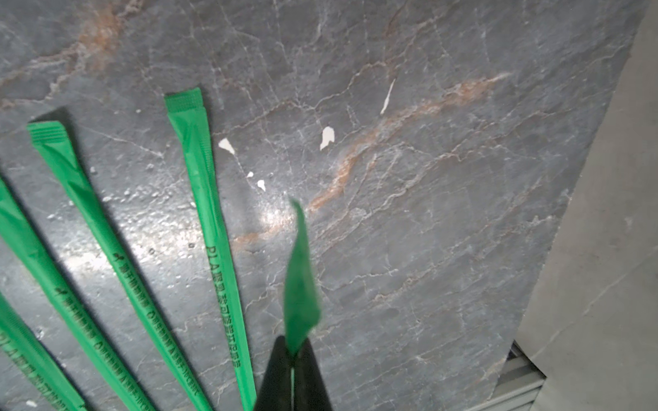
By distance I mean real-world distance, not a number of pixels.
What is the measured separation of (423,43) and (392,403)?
0.288 metres

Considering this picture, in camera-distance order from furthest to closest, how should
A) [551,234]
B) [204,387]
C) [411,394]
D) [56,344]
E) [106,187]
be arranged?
[411,394]
[551,234]
[204,387]
[56,344]
[106,187]

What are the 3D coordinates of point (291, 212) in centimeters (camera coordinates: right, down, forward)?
(-2.1, 0.3, 14.8)

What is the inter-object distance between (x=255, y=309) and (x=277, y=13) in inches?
5.86

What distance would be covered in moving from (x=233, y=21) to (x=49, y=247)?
0.123 metres

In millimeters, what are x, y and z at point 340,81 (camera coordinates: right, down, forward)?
(4, -53, 126)

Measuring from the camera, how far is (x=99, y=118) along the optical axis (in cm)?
9.8

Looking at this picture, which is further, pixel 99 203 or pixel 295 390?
pixel 99 203

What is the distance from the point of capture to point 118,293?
0.134 meters

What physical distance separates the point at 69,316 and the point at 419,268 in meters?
0.206

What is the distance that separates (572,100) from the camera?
0.594ft

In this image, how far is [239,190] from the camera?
132 mm

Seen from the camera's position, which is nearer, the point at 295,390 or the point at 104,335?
the point at 295,390

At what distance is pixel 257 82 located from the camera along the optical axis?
11.3 cm

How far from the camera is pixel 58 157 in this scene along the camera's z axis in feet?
0.309

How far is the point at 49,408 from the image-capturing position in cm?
15.2

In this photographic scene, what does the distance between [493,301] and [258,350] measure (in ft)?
0.650

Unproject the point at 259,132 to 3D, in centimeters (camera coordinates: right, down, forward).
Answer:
(-3.2, -3.1, 12.2)

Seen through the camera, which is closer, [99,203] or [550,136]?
[99,203]

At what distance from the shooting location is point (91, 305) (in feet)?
0.432

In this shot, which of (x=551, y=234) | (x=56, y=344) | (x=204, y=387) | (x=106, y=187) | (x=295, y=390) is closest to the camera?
(x=295, y=390)

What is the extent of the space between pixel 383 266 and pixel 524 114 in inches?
4.65

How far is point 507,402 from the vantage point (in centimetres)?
36.8
